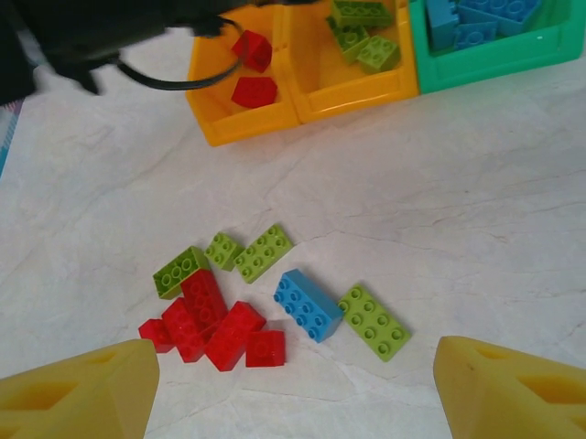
To keep clear of the lime green brick seen at 192,260, should the operator jog the gripper to the left or right, as seen in the camera image? right
Which way would a fan aimed from the lime green brick seen at 192,260 at the blue brick seen at 316,313 push the air, left or right as seen by the camera? right
